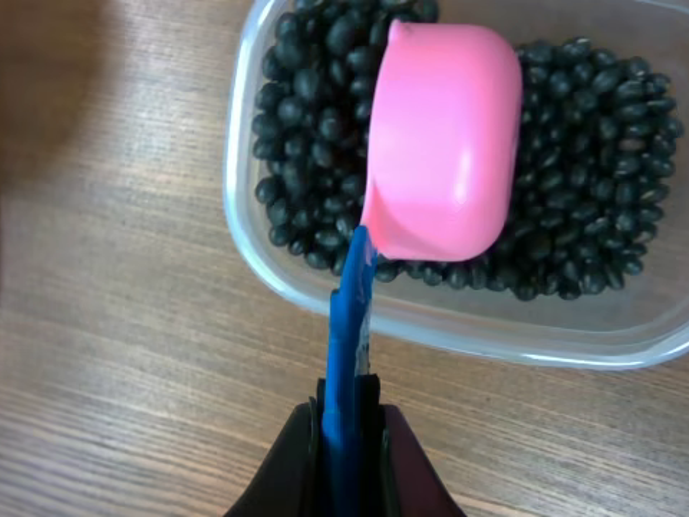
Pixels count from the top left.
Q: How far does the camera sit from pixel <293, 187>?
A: 14.8 cm.
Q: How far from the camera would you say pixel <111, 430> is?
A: 26.3 cm.
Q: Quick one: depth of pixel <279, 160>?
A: 14.8 cm.
